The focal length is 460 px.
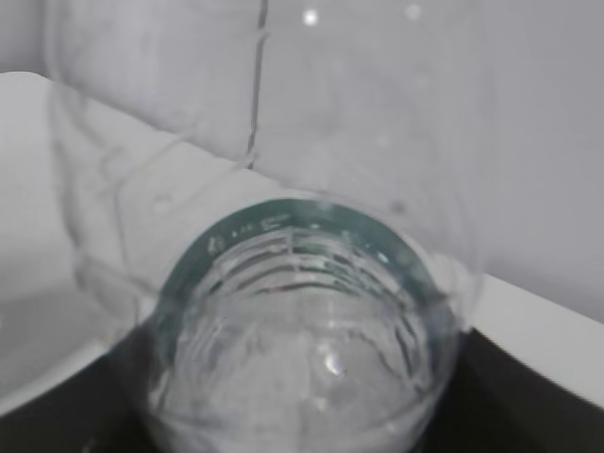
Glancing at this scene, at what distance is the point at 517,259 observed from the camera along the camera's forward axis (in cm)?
36.8

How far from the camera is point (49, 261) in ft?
1.111

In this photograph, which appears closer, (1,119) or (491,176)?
(491,176)

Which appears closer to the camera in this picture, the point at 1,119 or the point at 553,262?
the point at 553,262

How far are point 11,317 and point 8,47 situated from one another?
54.5cm

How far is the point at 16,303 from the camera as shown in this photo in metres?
0.301

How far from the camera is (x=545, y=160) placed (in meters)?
0.327

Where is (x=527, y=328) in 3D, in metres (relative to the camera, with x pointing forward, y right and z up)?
(0.322, 0.154, -0.083)

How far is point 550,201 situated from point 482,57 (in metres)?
0.114

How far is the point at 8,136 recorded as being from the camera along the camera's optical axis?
0.504 metres

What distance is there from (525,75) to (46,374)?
34.7 centimetres

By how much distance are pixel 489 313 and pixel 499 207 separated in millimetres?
83

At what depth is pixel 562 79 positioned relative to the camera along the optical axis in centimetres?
30.1

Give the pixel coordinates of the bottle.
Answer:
(302,312)

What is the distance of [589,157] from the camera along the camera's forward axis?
31.1 centimetres

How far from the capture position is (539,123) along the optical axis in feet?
1.047

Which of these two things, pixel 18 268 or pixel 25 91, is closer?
pixel 18 268

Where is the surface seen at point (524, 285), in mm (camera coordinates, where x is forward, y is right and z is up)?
(374, 177, -61)
